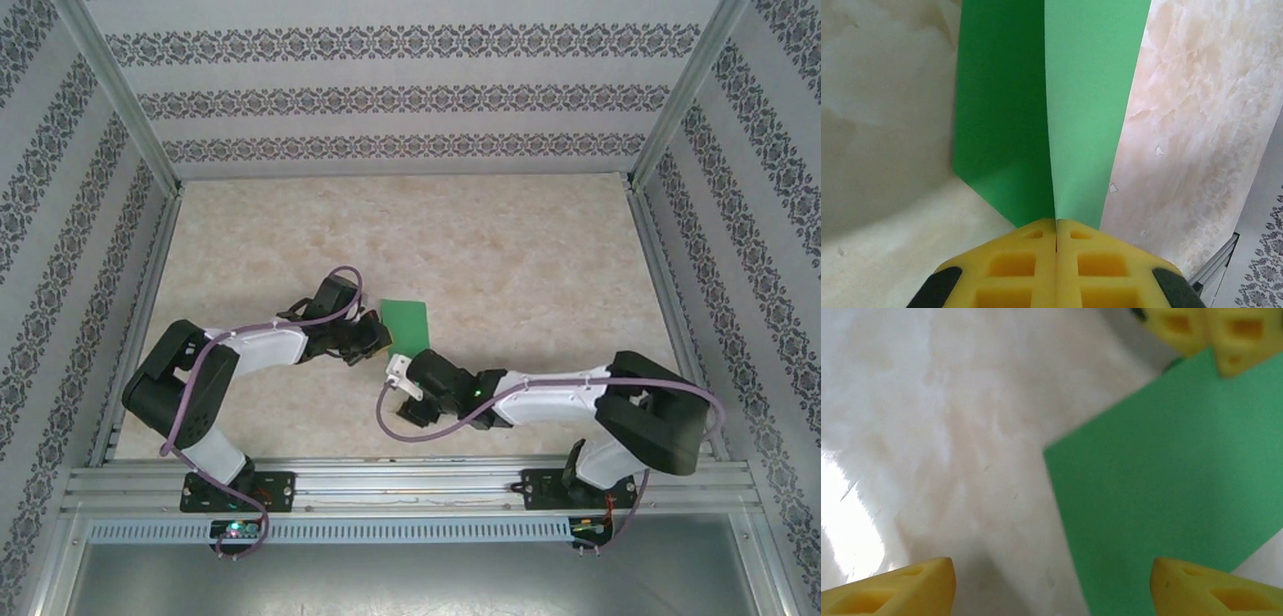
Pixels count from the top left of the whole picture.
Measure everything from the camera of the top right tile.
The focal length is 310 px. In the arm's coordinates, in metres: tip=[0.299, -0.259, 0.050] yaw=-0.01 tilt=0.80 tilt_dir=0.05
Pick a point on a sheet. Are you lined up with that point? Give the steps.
Sheet: pixel (1004, 88)
Spot straight below the gripper: (988, 186)
Gap right in the image ≈ -0.005 m (as if seen from straight overhead; perspective puts the point's pixel right of the landing spot)
Gap up in the image ≈ 0.045 m
Image right, in the arm's axes = (cos(yaw), sin(yaw)) = (cos(-0.01), sin(-0.01)) = (1.000, -0.010)
Image up, in the arm's axes = (-sin(yaw), cos(yaw)) = (0.010, 1.000)
Move = gap right × image right + gap up × image up = -0.005 × (1.000, -0.010) + 0.045 × (0.010, 1.000) = (-0.005, 0.045) m
New position = tip + move = (0.299, -0.259) + (-0.005, 0.045) = (0.294, -0.214) m
Distance to move = √((-0.005)² + 0.045²) = 0.045 m
Lined up (within 0.02 m)? 0.045 ≥ 0.02, so no
